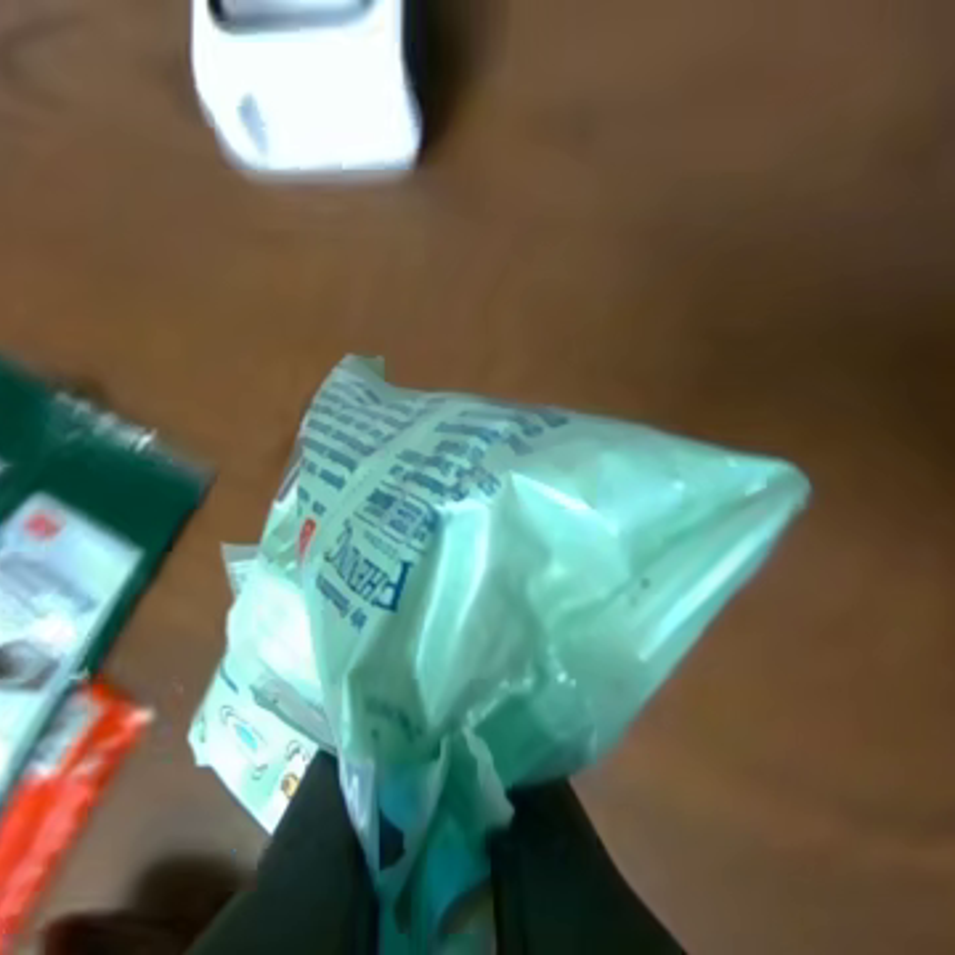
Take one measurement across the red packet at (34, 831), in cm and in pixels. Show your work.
Real size ≈ 2.9 cm
Edge pixels: (2, 811), (65, 850)
Size in the image = sqrt((65 - 2)^2 + (850 - 811)^2) = 74 px
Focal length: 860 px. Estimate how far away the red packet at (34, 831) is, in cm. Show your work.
Depth = focal length * real size / size in the image = 860 * 2.9 / 74 = 33.7 cm
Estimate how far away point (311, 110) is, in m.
0.342
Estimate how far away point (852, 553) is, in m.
0.291
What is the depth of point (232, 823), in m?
0.321
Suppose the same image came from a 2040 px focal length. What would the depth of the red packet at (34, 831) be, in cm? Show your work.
Depth = focal length * real size / size in the image = 2040 * 2.9 / 74 = 79.9 cm
